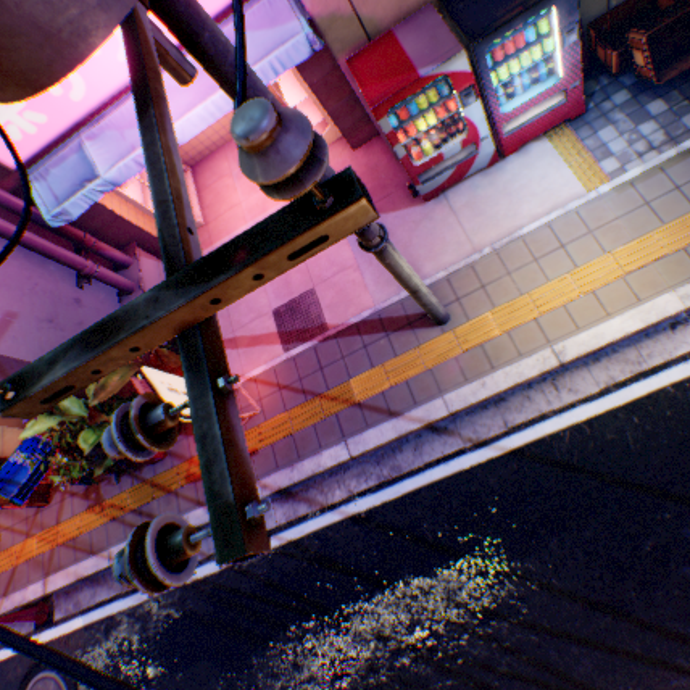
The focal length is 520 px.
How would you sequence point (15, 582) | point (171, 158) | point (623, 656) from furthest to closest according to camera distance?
point (15, 582) → point (623, 656) → point (171, 158)

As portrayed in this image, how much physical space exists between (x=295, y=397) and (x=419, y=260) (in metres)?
2.55

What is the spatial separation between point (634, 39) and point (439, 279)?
360 centimetres

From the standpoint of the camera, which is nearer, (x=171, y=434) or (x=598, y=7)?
(x=171, y=434)

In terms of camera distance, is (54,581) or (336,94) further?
(54,581)

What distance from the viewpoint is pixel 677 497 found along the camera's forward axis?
5363 millimetres

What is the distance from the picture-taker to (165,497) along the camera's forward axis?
7741 mm

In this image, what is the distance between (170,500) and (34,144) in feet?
16.8

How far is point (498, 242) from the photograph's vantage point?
6.58 meters

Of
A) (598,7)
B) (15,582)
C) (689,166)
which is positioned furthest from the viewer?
(15,582)

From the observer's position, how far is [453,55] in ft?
16.7

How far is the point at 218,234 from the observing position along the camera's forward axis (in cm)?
873

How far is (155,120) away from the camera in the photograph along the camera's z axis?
4.91 ft

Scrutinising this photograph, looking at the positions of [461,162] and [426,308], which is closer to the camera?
[426,308]

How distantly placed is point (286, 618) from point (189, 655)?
156 centimetres

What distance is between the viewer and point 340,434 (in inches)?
269

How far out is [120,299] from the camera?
782cm

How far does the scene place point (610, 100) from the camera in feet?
21.2

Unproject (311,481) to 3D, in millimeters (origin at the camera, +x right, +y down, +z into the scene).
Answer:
(-452, 1781, 7034)

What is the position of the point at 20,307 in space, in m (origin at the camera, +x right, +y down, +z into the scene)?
(-3.92, -0.47, 6.10)

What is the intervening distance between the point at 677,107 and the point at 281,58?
4760 mm

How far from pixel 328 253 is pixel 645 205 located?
4117mm

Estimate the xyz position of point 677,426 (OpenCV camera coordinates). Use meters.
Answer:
(3.42, 0.81, 5.50)
